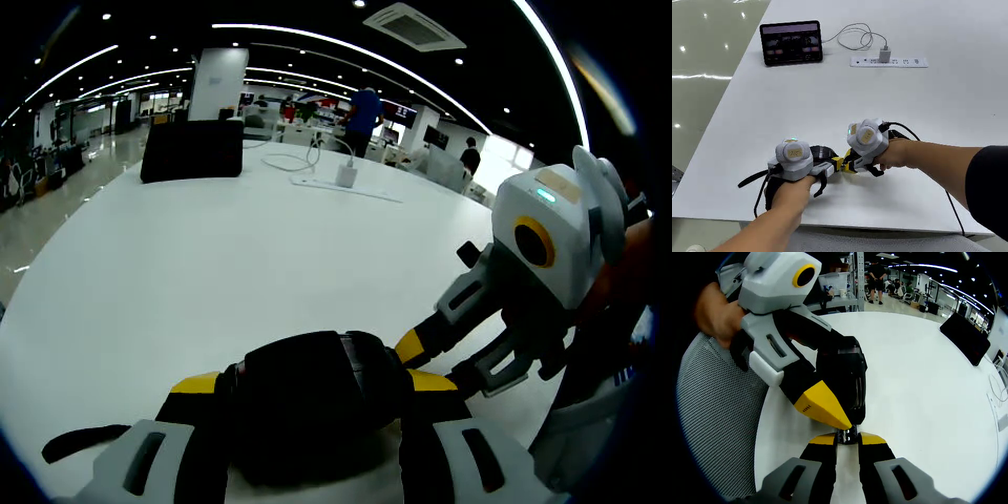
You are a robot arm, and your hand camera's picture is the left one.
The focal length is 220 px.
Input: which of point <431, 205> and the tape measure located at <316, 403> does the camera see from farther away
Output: point <431, 205>
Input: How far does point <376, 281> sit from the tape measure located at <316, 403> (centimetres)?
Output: 19.9 centimetres
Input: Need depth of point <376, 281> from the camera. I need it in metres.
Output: 0.255 metres
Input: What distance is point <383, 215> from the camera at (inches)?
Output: 16.9 inches
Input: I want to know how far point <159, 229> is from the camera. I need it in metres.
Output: 0.225 metres
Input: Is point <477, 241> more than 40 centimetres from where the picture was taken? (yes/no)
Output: yes
